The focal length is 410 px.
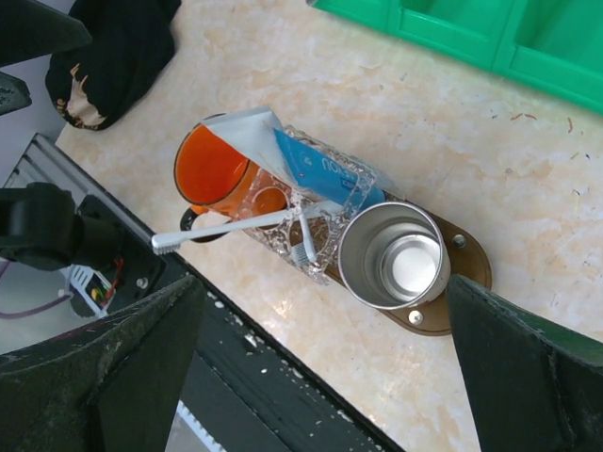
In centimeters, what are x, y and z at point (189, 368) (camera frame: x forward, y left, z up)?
(47.0, 12.5, -16.2)

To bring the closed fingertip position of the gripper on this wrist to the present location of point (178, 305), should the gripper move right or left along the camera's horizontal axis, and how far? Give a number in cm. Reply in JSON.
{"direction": "left", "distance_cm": 4.6}

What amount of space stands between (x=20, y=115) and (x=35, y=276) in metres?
0.272

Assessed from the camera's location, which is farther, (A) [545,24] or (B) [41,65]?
(B) [41,65]

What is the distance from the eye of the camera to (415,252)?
356 millimetres

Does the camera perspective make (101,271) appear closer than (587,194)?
No

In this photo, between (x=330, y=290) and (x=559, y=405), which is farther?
(x=330, y=290)

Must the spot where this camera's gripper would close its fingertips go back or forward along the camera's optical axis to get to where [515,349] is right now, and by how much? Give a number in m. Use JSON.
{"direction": "back", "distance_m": 0.058}

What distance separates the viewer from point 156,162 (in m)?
0.584

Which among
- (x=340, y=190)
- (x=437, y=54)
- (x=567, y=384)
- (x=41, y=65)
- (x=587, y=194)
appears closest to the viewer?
(x=567, y=384)

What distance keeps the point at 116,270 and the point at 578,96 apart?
0.554 meters

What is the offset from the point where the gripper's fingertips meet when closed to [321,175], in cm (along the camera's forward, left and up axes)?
(13.4, -0.6, 5.6)

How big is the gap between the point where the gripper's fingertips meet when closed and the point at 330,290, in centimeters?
27.5

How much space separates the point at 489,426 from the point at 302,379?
0.325 meters

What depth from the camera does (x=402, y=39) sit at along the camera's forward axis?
1.367 feet

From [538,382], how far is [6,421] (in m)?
0.094

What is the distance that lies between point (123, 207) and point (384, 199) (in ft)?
1.331

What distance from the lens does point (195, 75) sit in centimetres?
58.5

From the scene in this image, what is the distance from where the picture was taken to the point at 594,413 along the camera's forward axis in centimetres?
6.3

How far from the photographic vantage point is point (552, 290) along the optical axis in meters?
0.324

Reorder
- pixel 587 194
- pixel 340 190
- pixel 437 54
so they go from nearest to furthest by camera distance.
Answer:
pixel 340 190
pixel 587 194
pixel 437 54

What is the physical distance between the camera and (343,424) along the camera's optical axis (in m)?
0.381

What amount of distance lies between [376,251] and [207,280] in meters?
0.242

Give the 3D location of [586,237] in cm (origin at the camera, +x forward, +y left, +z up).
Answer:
(32.0, -23.9, -1.0)

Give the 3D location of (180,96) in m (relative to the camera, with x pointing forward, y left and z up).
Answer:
(0.591, 0.170, 0.183)

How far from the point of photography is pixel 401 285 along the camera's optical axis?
14.13 inches

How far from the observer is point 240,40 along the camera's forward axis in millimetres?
559
